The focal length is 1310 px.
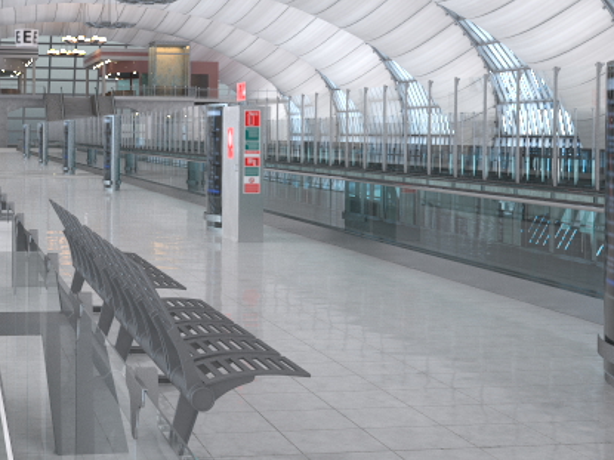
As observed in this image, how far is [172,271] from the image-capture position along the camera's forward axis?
44.8 ft

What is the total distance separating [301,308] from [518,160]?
549 cm

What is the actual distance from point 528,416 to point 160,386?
6.67 ft

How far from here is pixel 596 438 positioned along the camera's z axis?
6.47 m

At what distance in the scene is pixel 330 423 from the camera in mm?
6638

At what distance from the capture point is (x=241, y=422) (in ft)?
21.7

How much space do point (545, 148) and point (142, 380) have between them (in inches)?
524

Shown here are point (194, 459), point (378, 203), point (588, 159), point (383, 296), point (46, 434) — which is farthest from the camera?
point (378, 203)

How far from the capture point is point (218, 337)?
20.6ft

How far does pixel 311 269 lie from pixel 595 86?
3507 mm

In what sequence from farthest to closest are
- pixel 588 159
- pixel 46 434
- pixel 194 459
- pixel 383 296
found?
pixel 588 159 > pixel 383 296 > pixel 46 434 > pixel 194 459

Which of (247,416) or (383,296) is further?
(383,296)

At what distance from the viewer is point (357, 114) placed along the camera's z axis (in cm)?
2160

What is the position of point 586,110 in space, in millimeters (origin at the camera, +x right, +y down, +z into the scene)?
(2914, -1264, 13963)

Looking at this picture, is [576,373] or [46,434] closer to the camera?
[46,434]

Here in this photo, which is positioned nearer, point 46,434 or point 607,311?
point 46,434

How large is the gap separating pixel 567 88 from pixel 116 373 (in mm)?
12649

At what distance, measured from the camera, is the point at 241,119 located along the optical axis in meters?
17.4

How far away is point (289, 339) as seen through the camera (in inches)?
366

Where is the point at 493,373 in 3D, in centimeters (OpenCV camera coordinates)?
(112, 86, 815)

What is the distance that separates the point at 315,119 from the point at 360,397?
1688 centimetres

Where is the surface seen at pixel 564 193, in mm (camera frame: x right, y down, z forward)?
(2654, -395, 13876)

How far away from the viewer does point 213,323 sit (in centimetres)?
676
